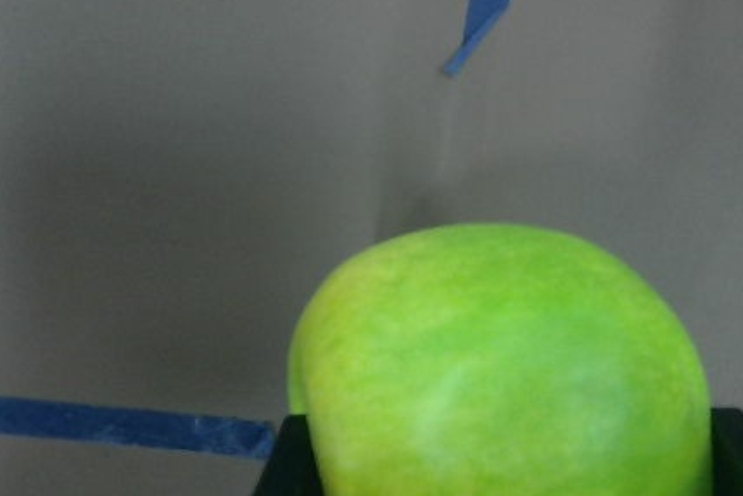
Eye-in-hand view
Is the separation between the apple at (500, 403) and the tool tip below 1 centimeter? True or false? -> False.
